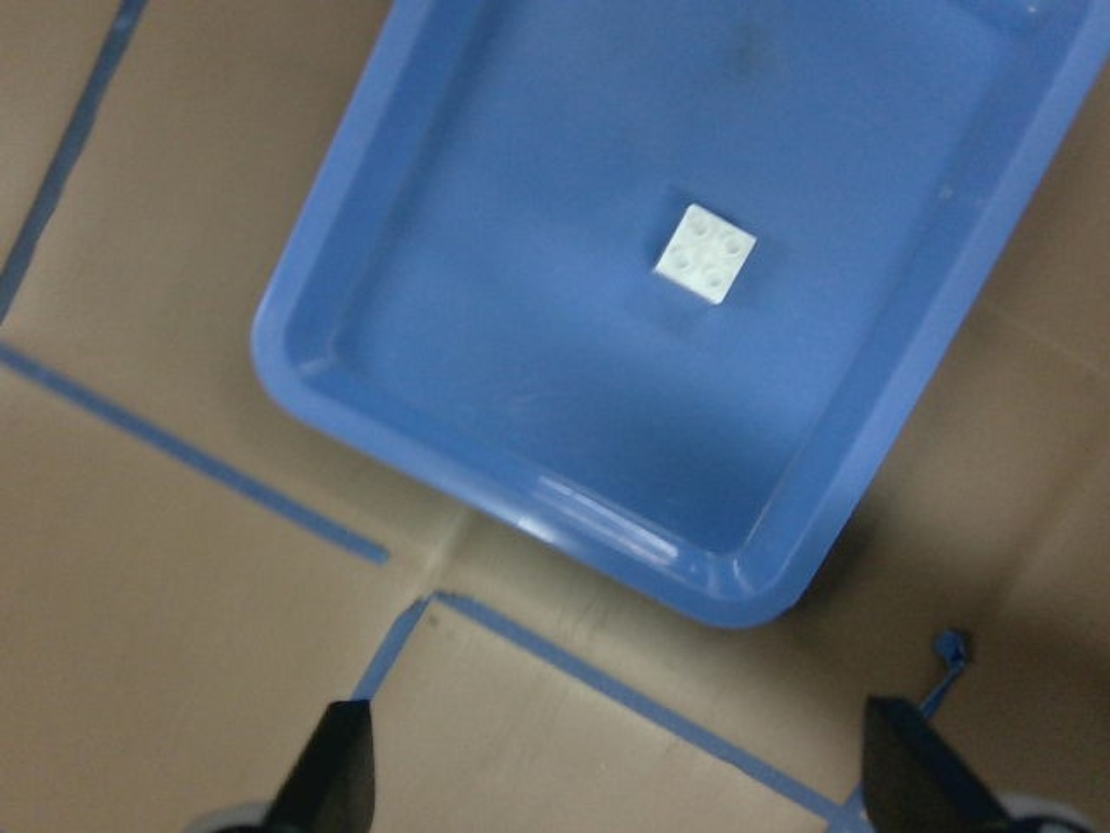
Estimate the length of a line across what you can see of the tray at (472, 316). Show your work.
Real size ≈ 27.2 cm
Edges: (376, 45), (952, 335)
Size in pixels = √((952 − 376)² + (335 − 45)²) = 645 px
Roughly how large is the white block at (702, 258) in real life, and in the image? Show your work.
Real size ≈ 3.5 cm
Edges: (687, 288), (724, 219)
Size in pixels = √((724 − 687)² + (288 − 219)²) = 78 px
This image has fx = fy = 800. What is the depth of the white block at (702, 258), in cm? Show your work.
Distance = focal length × real size ÷ size in pixels = 800 × 3.5 ÷ 78 = 35.9 cm
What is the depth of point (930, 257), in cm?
36.9
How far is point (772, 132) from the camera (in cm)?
36.9
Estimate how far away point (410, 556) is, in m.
0.407
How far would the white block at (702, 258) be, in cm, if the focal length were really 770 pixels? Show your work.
Distance = focal length × real size ÷ size in pixels = 770 × 3.5 ÷ 78 = 34.6 cm
